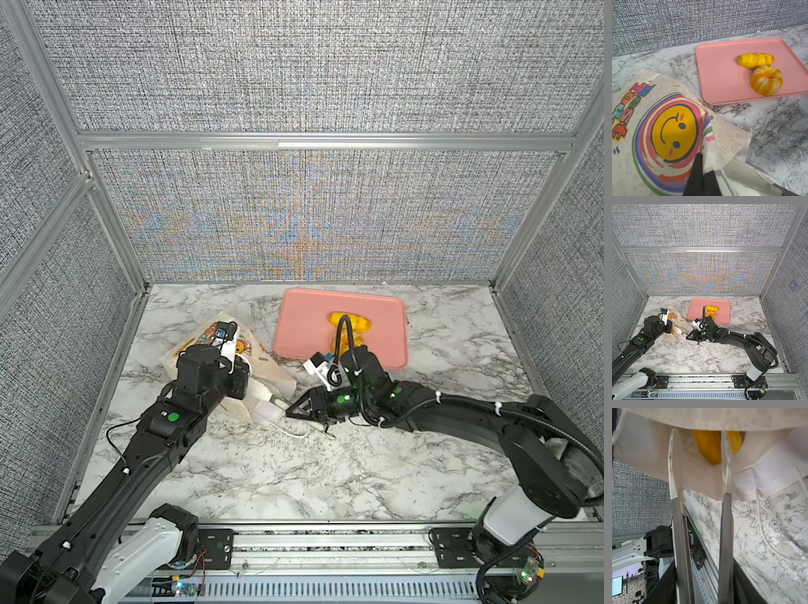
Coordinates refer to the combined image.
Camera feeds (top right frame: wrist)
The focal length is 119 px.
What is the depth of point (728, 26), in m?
0.535
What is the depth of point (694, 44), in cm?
50.9
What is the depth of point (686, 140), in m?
0.125
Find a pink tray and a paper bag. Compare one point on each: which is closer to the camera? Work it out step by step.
Pink tray: at (719, 79), depth: about 40.3 cm
Paper bag: at (628, 130), depth: about 15.7 cm
Comparison: 15.7 < 40.3
Closer: paper bag
